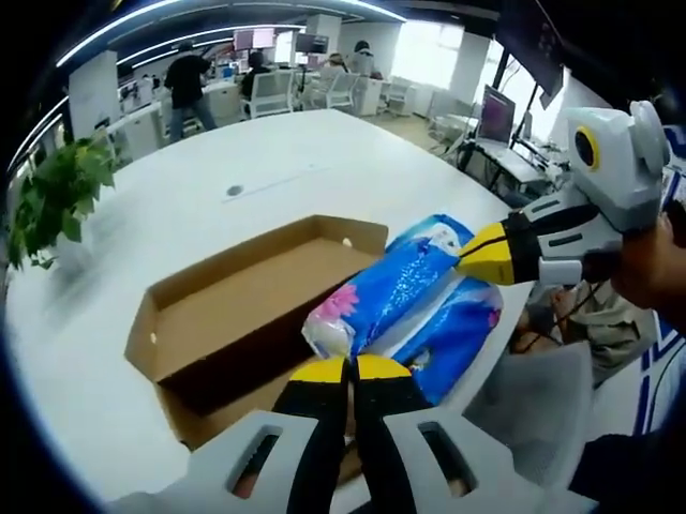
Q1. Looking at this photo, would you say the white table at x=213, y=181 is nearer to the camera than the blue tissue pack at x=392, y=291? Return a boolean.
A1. False

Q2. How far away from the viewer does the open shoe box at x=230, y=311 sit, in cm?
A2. 22.0 cm

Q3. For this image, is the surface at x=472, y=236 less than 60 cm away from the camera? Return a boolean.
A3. True

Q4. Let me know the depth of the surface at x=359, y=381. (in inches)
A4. 3.1 in

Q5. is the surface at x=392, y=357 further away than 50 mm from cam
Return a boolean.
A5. True

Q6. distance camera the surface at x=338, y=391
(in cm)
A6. 7.4 cm

